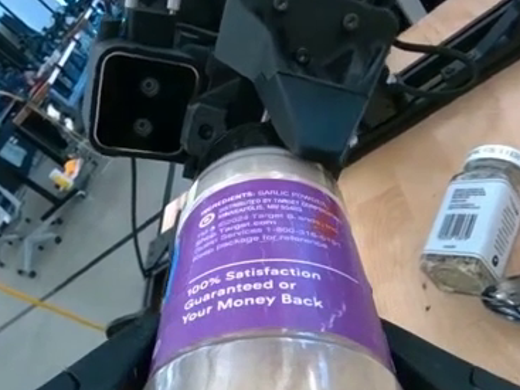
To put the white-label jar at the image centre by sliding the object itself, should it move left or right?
left

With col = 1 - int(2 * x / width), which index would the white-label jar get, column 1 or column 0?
column 0

